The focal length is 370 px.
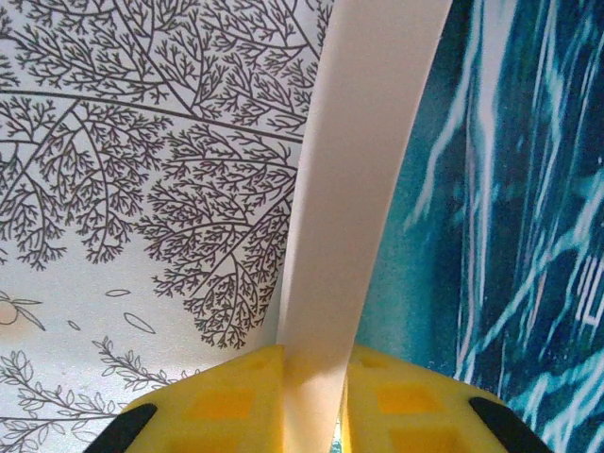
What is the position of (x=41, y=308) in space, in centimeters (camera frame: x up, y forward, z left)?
(-2.1, 9.2, 6.7)

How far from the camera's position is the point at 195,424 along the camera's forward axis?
0.059m

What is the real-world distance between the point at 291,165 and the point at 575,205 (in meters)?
0.076

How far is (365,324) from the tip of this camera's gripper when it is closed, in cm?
1.7

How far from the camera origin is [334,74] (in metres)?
0.081

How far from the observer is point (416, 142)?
91 mm

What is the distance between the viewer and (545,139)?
9.3cm

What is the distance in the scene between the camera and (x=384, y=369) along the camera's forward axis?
0.075m

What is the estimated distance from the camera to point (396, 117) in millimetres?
82

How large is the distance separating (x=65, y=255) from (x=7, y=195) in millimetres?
19

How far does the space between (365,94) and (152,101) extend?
0.050 metres

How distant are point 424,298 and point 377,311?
0.043 feet

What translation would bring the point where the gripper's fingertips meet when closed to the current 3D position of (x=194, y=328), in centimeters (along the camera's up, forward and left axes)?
(0.8, 0.3, 3.1)

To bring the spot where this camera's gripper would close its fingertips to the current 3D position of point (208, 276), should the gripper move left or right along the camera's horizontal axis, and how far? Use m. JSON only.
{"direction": "left", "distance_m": 0.027}

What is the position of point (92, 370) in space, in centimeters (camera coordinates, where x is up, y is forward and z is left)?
(-3.8, 9.6, 5.6)

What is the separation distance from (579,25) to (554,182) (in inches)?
1.51

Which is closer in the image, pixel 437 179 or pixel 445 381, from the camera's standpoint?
pixel 445 381

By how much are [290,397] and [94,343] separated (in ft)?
0.173

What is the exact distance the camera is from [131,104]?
0.282 feet

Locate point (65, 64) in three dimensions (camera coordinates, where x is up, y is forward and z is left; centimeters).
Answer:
(3.7, 8.3, 5.5)

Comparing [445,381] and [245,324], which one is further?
[245,324]

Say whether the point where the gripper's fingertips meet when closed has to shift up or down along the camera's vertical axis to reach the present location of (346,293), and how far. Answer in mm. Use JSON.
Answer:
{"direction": "up", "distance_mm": 18}

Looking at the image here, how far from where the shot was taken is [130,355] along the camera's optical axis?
96mm

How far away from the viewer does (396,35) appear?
0.261 ft
